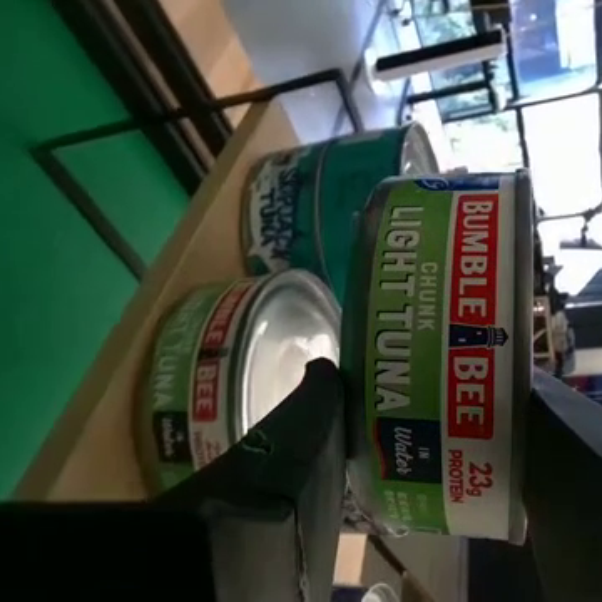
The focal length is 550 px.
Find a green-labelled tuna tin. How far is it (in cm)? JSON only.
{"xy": [438, 310], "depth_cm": 9.4}
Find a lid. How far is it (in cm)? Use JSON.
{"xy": [293, 316], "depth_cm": 17.1}
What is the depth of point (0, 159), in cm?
27.4
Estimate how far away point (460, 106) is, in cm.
459.7
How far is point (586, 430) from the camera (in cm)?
7.6
